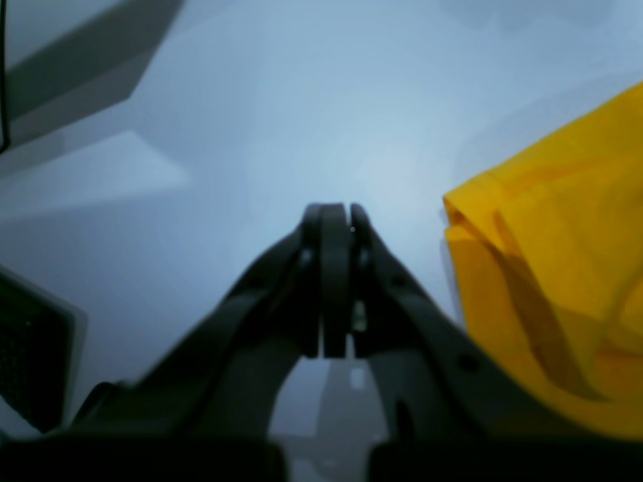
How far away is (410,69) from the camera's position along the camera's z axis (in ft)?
0.66

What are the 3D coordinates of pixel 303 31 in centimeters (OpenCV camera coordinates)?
(-1.1, -13.6, 23.6)

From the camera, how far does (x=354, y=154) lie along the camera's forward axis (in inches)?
8.52

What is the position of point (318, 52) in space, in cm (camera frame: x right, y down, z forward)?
(-0.2, -11.9, 23.0)

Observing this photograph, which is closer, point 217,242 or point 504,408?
point 504,408

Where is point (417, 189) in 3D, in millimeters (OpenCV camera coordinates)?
(52, -28, 197)

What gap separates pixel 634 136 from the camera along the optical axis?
14.6 cm

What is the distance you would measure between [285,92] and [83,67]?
25.5 centimetres

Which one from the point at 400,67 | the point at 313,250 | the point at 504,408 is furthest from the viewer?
the point at 400,67

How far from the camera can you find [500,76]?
17.7 centimetres

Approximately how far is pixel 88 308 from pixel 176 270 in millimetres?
132

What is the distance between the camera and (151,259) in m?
0.31

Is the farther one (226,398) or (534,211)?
(534,211)

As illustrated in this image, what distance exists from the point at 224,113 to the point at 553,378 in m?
0.26

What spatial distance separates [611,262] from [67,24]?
1.652 ft

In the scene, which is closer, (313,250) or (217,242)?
(313,250)

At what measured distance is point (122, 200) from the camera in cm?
32.8

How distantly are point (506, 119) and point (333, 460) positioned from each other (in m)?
0.22

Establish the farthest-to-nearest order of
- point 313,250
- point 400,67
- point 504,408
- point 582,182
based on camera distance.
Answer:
point 400,67, point 582,182, point 313,250, point 504,408

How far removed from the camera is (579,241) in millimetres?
142

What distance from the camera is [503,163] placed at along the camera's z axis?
0.554 feet

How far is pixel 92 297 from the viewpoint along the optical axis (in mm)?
352
